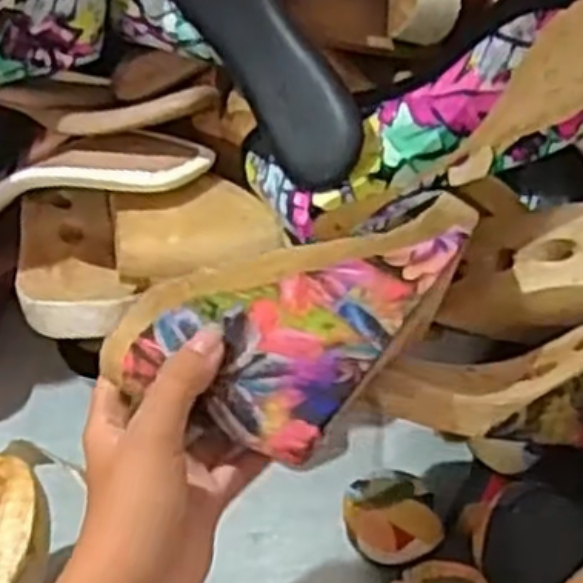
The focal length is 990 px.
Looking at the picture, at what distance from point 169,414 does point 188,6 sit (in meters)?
0.28

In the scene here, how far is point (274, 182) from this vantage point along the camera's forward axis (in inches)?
21.64

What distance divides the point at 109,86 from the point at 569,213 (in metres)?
0.31

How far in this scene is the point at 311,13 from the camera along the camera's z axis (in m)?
0.62

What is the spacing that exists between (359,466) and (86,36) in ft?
1.03

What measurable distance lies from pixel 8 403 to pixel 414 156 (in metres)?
0.34

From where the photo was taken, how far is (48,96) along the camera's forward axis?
0.62 m

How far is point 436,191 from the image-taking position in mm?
518

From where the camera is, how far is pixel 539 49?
493 mm

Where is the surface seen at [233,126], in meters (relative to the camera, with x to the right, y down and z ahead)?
(-0.037, -0.102, 0.623)

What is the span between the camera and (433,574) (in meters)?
0.56

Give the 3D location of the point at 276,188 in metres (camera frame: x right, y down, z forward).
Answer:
(-0.009, -0.056, 0.543)

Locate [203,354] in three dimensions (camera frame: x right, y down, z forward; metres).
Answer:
(-0.035, 0.026, 0.396)

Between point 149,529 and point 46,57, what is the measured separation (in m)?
0.33

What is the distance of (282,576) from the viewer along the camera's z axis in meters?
0.59

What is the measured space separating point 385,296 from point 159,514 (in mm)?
148

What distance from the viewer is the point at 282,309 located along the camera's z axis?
42.9 cm

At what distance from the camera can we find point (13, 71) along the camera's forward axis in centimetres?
57.8
